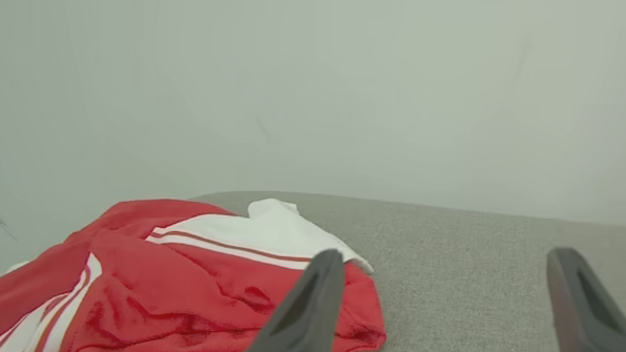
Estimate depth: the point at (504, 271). approximately 33.9 cm
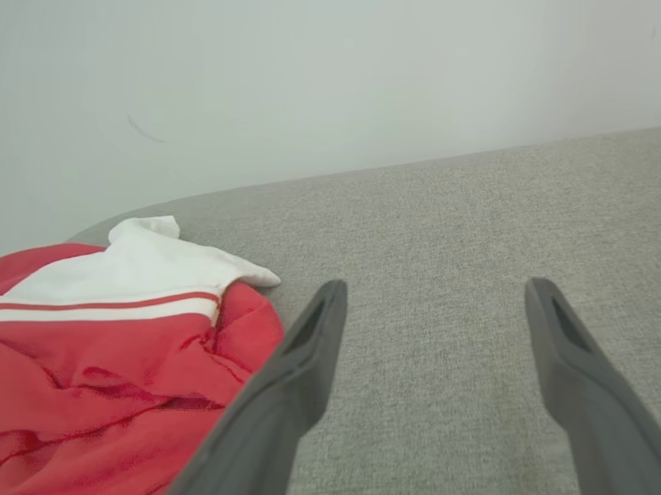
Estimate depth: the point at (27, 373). approximately 20.3 cm
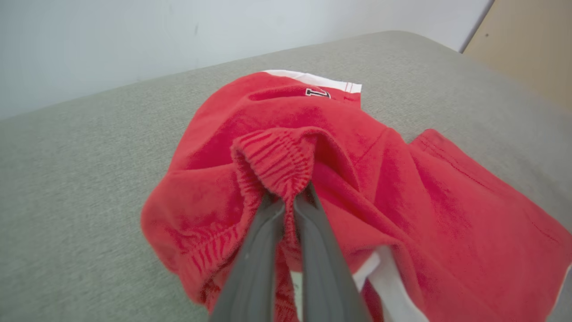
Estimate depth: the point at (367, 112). approximately 24.6 cm
